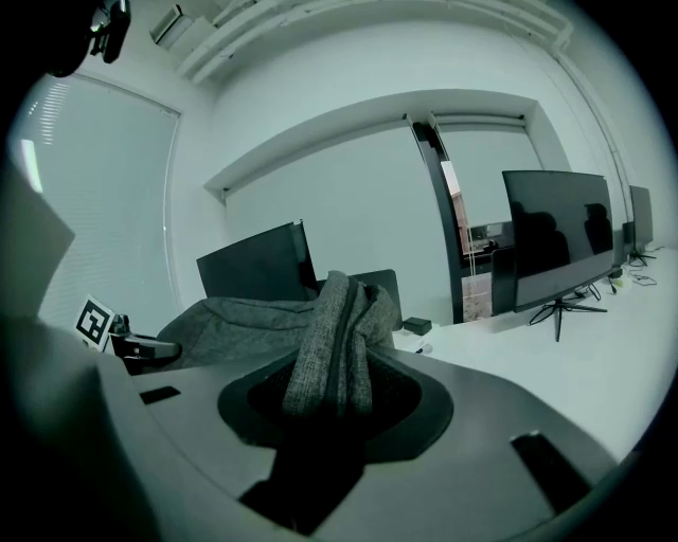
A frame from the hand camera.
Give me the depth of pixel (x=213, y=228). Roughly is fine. Close to 91 cm.
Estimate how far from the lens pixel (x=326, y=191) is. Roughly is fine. 76 cm, roughly.
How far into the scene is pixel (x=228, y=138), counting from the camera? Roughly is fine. Maybe 75 cm.
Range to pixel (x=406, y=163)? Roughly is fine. It's 64 cm away.
